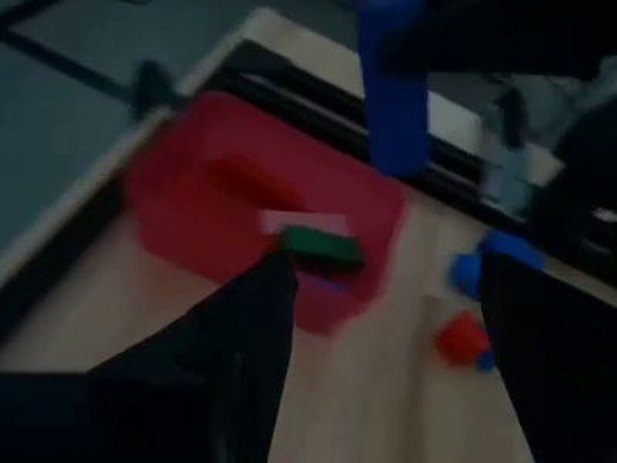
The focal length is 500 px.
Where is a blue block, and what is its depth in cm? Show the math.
Position in the image: (387, 13)
Opposite edges: (364, 85), (426, 82)
Size in pixels = sqrt((426 - 364)^2 + (85 - 82)^2) = 62 px
Physical size ≈ 2.5 cm
Depth = focal length * physical size / size in pixels = 500 * 2.5 / 62 = 20.2 cm
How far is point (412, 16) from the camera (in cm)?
18.9
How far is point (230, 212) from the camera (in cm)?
40.6
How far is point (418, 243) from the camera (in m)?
0.463
